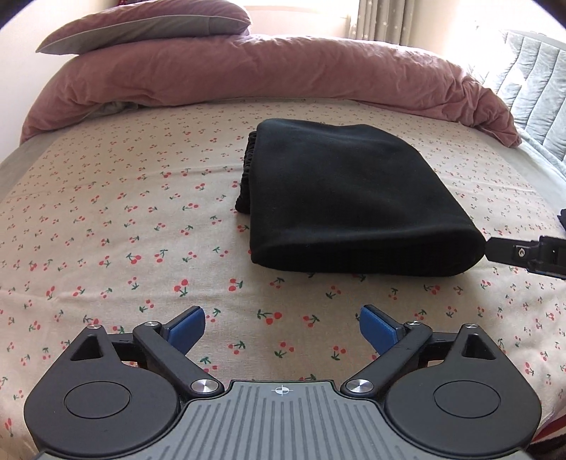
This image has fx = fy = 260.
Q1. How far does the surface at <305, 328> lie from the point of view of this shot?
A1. 0.190 metres

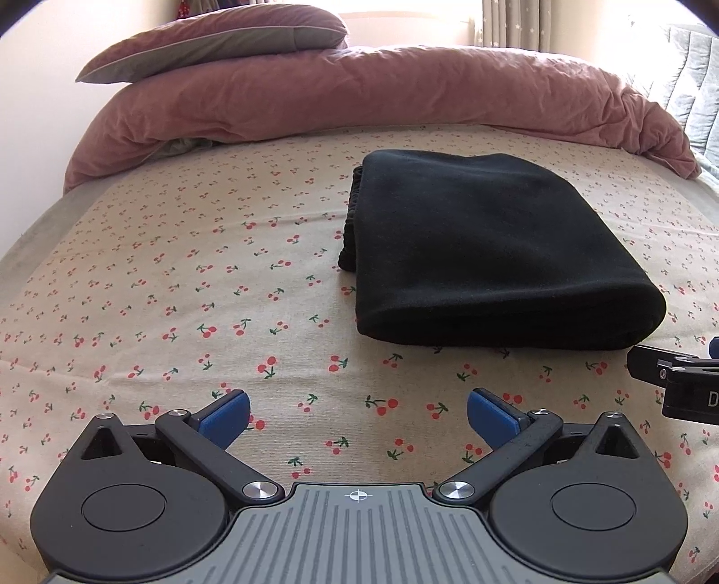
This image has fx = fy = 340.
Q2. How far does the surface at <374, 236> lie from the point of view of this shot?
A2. 0.208 metres

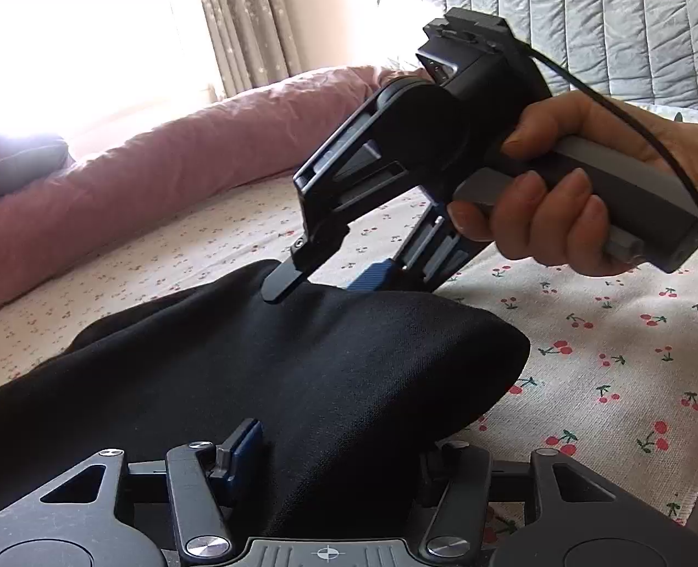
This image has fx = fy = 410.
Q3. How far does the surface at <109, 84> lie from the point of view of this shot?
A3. 1.959 metres

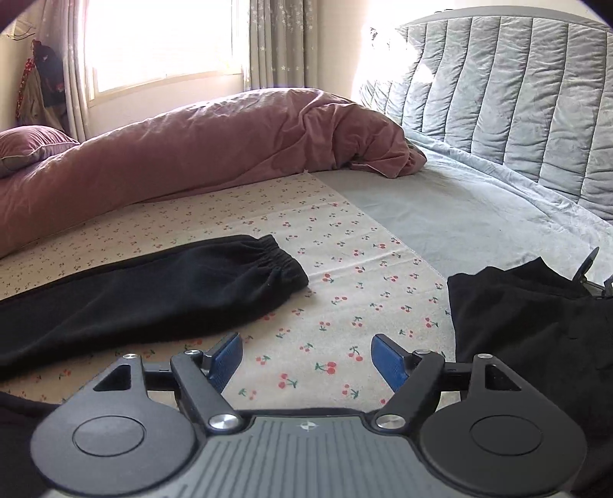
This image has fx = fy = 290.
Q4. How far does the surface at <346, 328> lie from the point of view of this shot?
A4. 0.262 metres

